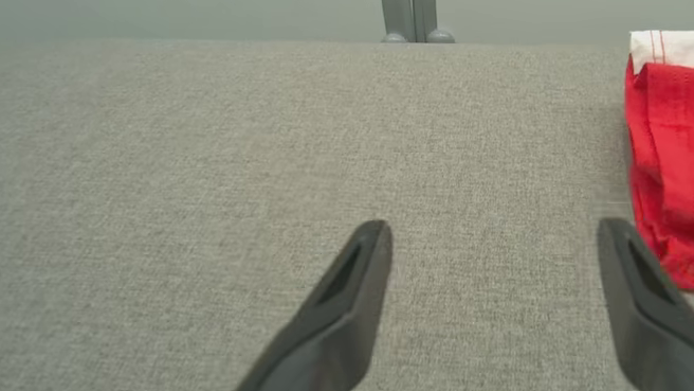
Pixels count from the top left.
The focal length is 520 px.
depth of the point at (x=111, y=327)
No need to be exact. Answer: About 22 cm.
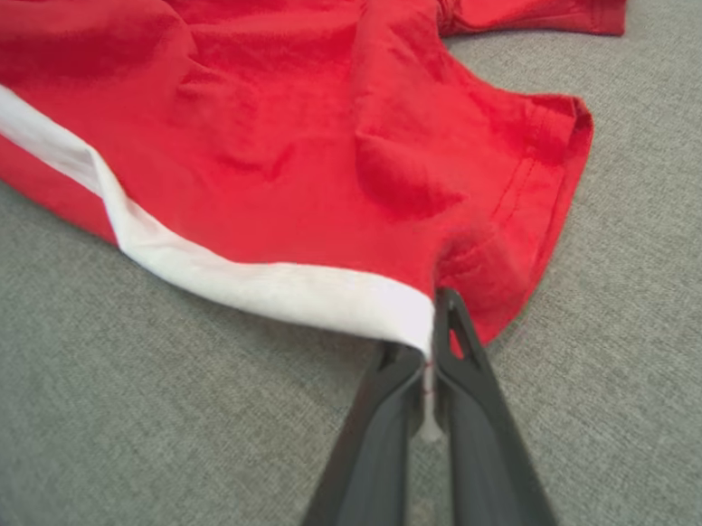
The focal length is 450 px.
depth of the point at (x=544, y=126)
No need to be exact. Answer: About 16 cm.
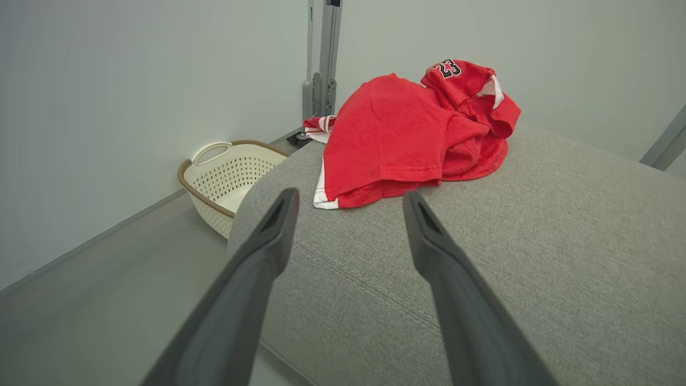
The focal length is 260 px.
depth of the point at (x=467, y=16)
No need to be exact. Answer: About 60 cm.
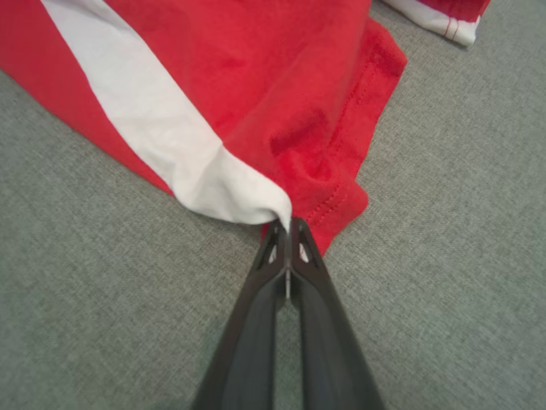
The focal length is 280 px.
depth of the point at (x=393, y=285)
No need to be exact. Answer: About 11 cm.
